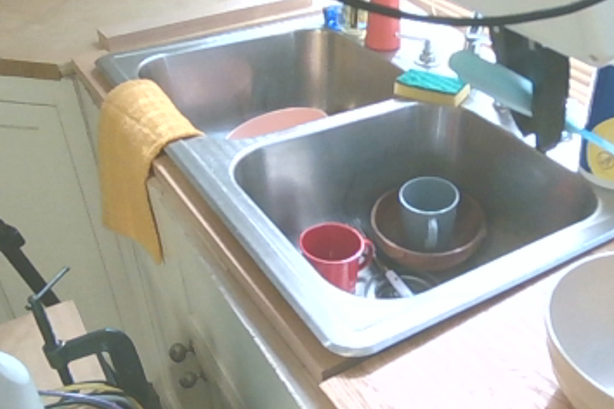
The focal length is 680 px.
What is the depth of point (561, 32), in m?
0.382
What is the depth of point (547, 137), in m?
0.482
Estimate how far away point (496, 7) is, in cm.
44.0
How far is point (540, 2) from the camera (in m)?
0.389
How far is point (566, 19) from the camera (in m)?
0.372
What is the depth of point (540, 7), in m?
0.391
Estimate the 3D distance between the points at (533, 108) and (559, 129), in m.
0.028
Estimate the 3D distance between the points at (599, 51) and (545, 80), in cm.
8.7
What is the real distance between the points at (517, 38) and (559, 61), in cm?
3.8
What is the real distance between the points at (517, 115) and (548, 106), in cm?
3.7
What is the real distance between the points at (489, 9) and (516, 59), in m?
0.041
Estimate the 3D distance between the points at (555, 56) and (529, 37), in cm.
2.1
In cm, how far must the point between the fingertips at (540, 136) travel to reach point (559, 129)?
2.2
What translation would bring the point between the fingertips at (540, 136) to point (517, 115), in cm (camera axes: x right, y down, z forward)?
-1.8, -1.5, -0.5
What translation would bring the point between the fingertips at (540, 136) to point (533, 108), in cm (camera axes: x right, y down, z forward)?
-1.3, -1.5, -3.3
